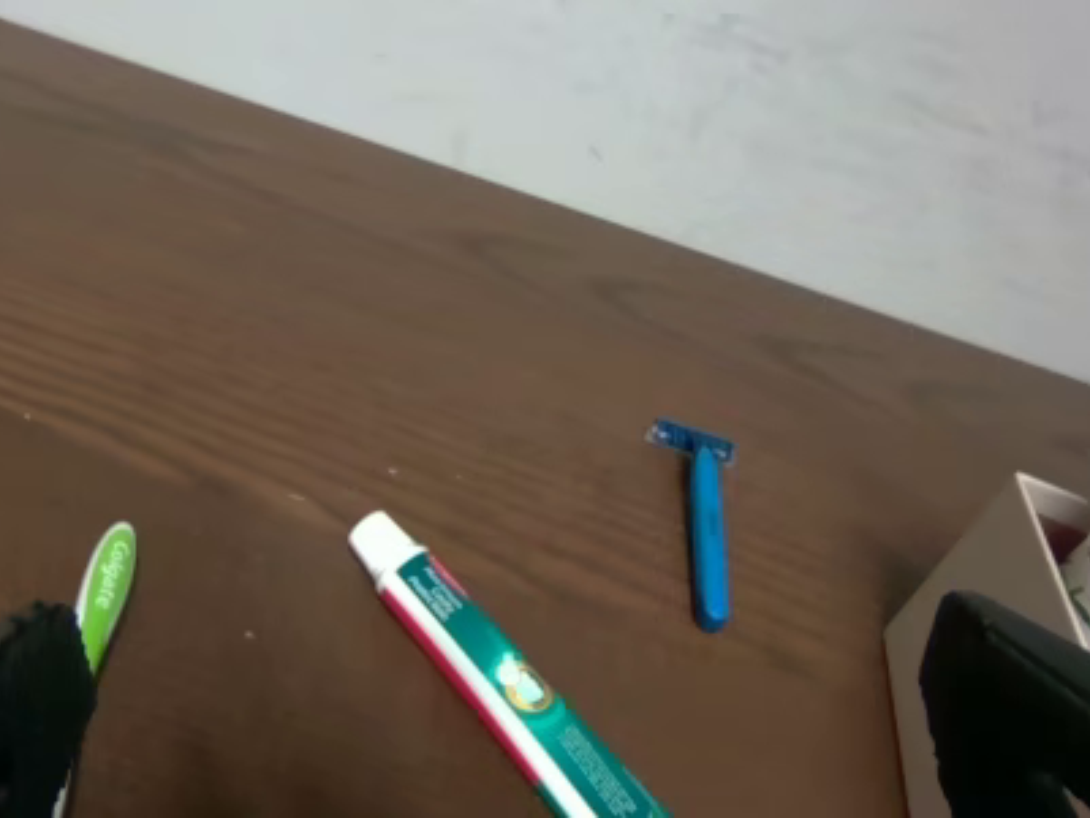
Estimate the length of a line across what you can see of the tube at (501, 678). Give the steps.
True span ≈ 2.0 cm
Edges: (472, 706), (522, 660)
Apparent span = √((522 − 472)² + (706 − 660)²) = 68 px
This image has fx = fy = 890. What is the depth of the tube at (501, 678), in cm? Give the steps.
Depth = focal length × true span ÷ apparent span = 890 × 2.0 ÷ 68 = 26.2 cm
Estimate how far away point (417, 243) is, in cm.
51.2
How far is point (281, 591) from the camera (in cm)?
29.0
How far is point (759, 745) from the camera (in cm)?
29.4
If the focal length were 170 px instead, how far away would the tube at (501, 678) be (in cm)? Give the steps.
Depth = focal length × true span ÷ apparent span = 170 × 2.0 ÷ 68 = 5.0 cm
